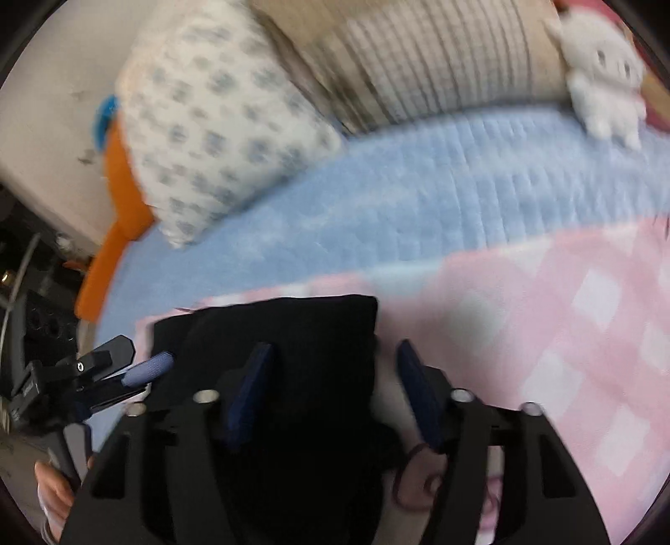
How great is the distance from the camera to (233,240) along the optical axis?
0.355 m

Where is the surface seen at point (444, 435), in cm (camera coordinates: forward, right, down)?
(6.3, 3.3, 4.7)

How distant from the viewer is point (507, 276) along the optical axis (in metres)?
0.149

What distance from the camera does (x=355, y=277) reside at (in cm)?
21.7

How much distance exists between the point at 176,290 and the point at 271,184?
10.00 inches

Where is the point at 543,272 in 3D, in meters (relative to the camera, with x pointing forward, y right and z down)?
(0.134, 0.143, -0.005)

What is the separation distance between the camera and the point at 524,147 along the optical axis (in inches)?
7.06

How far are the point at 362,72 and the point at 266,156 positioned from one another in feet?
0.513

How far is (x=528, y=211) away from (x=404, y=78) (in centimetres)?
19.4

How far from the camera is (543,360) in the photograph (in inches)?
4.43

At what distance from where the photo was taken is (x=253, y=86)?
0.246 m

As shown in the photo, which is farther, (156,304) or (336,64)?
(156,304)

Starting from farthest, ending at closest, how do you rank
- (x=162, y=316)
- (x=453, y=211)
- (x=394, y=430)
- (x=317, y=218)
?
(x=162, y=316)
(x=317, y=218)
(x=453, y=211)
(x=394, y=430)

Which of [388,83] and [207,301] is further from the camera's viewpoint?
[207,301]

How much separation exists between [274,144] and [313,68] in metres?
0.112

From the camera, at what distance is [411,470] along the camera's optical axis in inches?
4.89

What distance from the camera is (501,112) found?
208 millimetres
